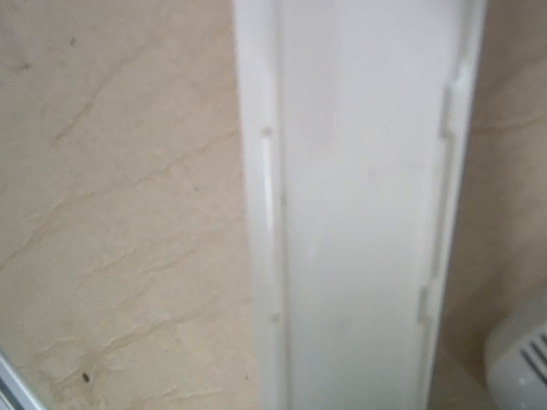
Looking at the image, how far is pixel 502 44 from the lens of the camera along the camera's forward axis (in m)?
0.06

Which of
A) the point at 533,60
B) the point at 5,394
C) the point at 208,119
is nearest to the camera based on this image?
the point at 533,60

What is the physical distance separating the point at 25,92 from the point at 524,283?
0.482 ft

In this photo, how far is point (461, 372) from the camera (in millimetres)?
79

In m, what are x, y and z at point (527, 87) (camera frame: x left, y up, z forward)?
(-0.048, 0.021, 0.063)

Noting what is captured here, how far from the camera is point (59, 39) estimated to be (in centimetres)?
11.7

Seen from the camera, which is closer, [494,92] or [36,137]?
[494,92]

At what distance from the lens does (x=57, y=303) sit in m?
0.14

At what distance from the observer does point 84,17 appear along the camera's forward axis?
0.365 feet

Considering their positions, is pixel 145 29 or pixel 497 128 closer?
pixel 497 128

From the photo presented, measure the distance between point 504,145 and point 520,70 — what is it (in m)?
0.01

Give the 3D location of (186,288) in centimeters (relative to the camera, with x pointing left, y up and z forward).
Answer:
(2.5, -2.3, 11.4)

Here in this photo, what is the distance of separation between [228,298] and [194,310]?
0.044 feet

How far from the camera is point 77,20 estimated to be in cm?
11.2

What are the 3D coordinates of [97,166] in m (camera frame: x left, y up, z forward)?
(0.051, 0.010, 0.120)

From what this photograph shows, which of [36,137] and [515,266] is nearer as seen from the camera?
[515,266]

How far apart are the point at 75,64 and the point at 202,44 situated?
0.140ft

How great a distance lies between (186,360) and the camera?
120 mm

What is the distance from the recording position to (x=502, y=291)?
0.07m

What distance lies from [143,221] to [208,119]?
3.8cm

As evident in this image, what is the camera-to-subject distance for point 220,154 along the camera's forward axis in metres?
0.10

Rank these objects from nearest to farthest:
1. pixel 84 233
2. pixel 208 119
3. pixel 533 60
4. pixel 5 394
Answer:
pixel 533 60 → pixel 208 119 → pixel 84 233 → pixel 5 394

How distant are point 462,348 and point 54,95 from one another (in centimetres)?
13.1
